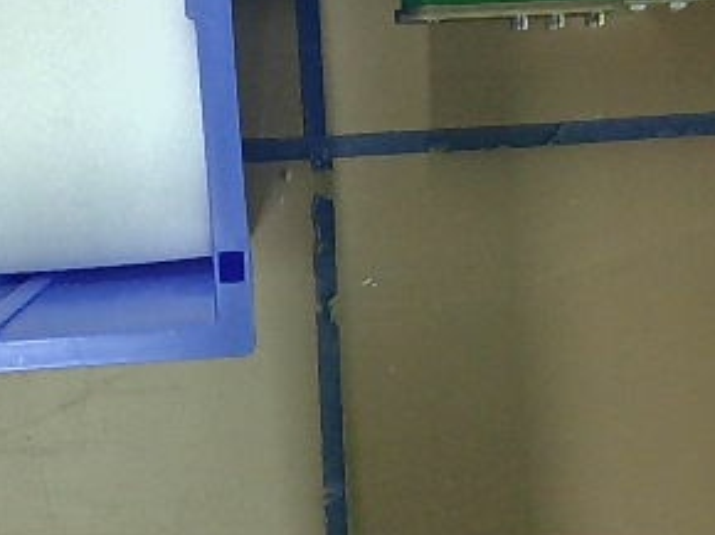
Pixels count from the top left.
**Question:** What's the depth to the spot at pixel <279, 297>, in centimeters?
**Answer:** About 50.8 cm.

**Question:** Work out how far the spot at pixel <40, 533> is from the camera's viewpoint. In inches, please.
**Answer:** About 20.2 in.

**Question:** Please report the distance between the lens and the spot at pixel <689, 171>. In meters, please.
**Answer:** About 0.517 m.

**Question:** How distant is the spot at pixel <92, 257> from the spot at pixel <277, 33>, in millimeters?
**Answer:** About 126 mm.

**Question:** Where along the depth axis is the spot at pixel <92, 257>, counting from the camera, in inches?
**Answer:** About 18.2 in.

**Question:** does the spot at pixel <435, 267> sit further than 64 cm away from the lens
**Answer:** No.

